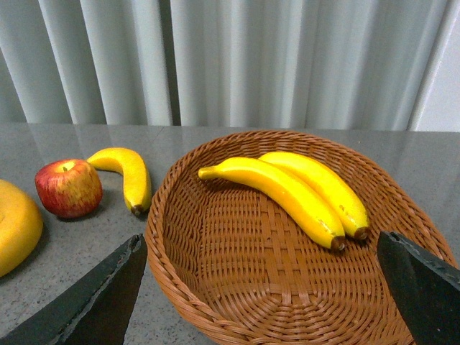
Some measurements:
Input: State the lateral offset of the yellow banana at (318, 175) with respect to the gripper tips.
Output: 10.1 cm to the right
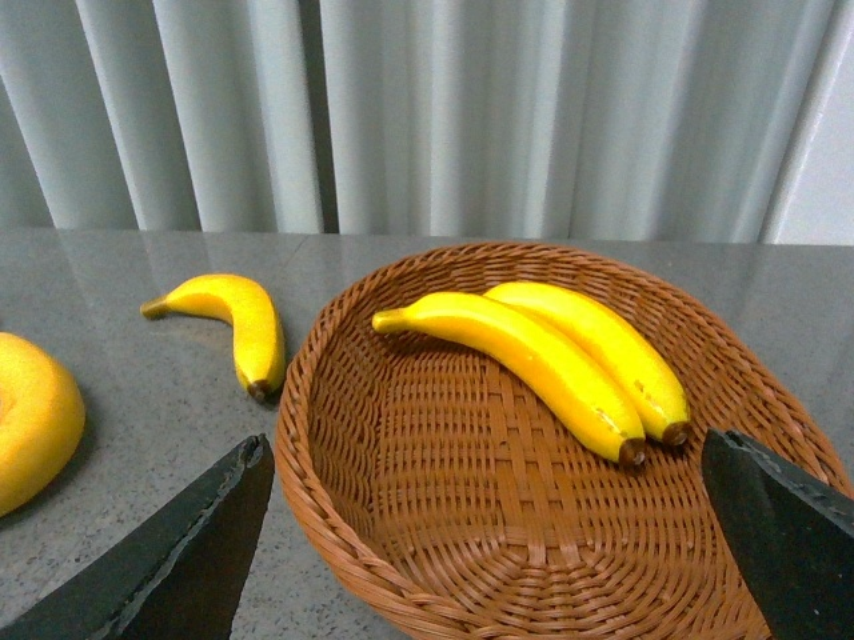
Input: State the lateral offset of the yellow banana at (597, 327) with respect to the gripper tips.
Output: 10.5 cm to the right
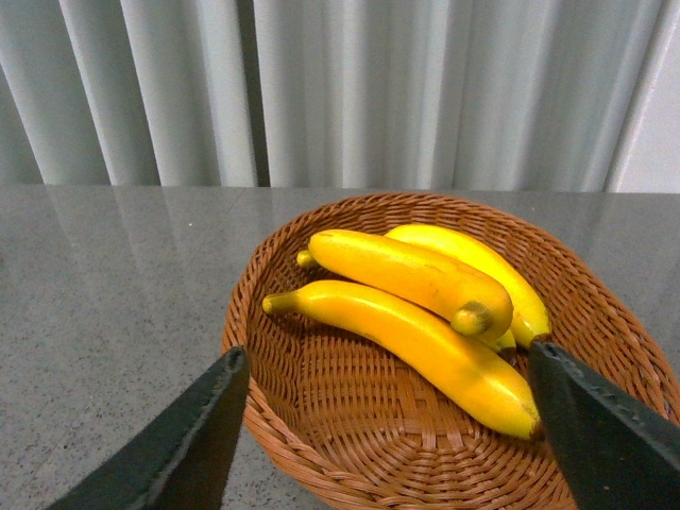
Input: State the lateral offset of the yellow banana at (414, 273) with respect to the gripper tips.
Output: 4.4 cm to the right
